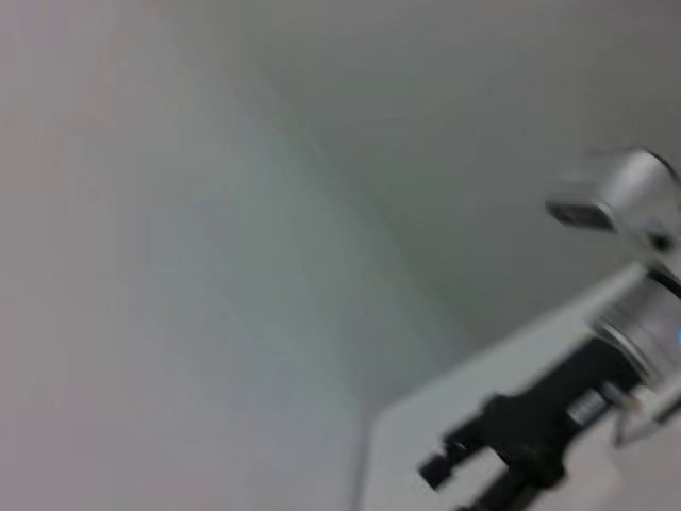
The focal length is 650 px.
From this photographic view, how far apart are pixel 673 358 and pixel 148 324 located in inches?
15.83

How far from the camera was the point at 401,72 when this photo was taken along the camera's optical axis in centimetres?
97.3

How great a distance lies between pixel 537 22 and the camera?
0.908 m

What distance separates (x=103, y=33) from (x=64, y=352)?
1.371ft

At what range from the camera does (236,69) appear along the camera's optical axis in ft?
3.185

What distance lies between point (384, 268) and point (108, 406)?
1.999 ft

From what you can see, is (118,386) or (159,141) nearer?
(118,386)

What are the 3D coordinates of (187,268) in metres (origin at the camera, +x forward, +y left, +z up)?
(0.641, 0.144, -0.010)

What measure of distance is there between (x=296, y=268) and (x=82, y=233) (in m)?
0.308

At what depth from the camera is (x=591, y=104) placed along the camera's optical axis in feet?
3.106

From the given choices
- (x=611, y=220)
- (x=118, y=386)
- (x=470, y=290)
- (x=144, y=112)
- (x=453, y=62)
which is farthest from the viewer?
(x=470, y=290)

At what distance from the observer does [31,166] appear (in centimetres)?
54.9

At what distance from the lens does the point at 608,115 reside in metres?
0.951

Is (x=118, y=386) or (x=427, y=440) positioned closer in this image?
(x=118, y=386)

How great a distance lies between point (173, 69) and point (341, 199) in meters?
0.329

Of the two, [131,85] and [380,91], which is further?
[380,91]

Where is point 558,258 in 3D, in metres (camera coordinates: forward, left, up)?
(1.054, -0.362, 0.001)

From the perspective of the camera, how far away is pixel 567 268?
1060 mm

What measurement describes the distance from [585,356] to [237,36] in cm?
77.8

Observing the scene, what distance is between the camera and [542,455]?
0.355m

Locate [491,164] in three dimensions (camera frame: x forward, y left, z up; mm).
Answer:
(1005, -243, 146)

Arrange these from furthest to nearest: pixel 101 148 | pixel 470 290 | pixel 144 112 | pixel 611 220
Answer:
1. pixel 470 290
2. pixel 144 112
3. pixel 101 148
4. pixel 611 220

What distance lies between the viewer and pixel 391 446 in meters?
0.712
